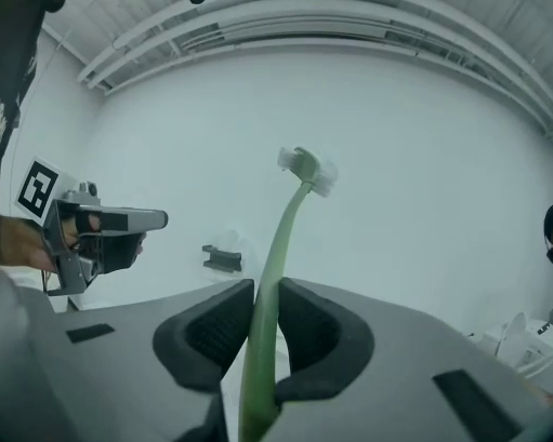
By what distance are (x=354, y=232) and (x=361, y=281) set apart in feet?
0.758

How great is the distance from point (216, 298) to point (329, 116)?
0.968m

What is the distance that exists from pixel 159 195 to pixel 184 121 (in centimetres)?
52.2

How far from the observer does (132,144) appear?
936 millimetres

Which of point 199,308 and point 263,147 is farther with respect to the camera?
point 263,147

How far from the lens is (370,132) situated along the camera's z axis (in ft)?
2.392

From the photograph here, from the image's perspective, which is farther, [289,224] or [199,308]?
[289,224]

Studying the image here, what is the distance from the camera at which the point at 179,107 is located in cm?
88.8

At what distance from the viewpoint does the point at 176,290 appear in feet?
2.634

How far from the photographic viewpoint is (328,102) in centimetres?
76.2

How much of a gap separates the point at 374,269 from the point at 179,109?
61.27 inches

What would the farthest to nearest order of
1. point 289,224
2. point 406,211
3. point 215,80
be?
point 215,80
point 406,211
point 289,224

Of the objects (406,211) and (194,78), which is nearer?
(406,211)

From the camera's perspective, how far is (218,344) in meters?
0.074

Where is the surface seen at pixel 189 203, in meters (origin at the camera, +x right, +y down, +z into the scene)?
(-0.472, -0.085, 0.818)

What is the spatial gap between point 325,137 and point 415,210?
59.3 centimetres

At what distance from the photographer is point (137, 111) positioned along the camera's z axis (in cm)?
96.3

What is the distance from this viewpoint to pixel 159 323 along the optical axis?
52 mm

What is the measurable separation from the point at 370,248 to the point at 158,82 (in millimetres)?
2067

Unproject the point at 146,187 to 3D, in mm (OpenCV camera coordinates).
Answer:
(-855, -196, 877)

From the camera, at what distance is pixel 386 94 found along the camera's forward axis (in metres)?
0.715

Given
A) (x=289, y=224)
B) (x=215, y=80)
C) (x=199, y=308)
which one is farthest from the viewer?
(x=215, y=80)

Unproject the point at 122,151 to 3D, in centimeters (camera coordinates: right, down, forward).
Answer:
(-128.2, -53.1, 95.1)
